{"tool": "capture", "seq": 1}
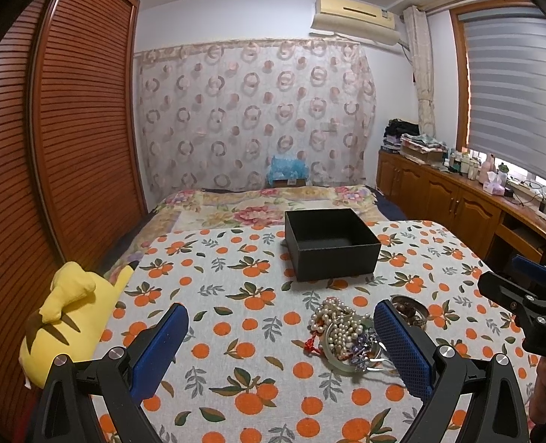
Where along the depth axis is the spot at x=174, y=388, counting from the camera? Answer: 17.6 centimeters
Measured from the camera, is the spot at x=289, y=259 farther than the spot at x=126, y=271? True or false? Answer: False
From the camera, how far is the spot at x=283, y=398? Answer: 17.3 centimeters
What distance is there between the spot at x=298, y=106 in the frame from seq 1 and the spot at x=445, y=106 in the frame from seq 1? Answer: 143.1 centimeters
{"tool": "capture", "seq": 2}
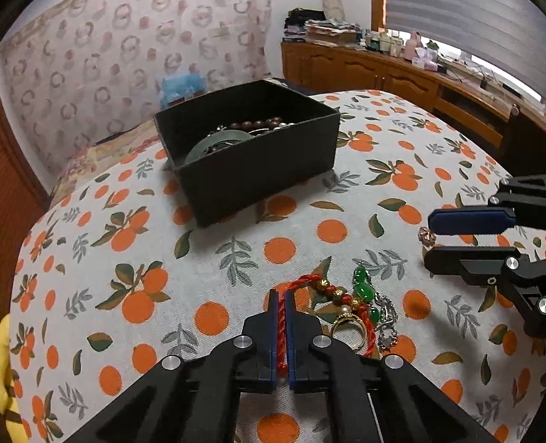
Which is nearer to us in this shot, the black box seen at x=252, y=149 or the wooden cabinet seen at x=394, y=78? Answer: The black box
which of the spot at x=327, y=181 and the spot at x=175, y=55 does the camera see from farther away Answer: The spot at x=175, y=55
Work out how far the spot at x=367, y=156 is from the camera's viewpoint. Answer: 21.7 centimeters
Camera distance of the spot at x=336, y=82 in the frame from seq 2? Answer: 147.1 centimeters
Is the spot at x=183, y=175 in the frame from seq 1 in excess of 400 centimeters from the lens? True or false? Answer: False
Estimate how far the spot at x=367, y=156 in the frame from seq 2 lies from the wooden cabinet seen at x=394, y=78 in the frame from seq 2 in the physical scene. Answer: 131.7 centimeters
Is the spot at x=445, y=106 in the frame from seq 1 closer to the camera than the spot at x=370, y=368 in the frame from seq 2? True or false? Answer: False
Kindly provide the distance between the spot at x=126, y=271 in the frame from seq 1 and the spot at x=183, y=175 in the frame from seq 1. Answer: 167.8 centimeters
